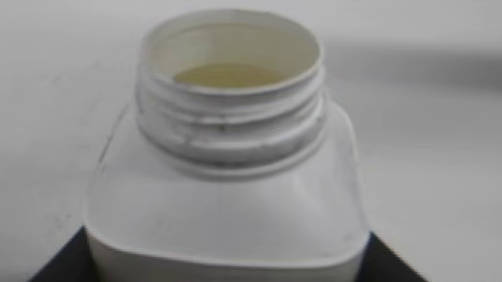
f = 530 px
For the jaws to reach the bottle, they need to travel 0 cm right, 2 cm up and 2 cm back.
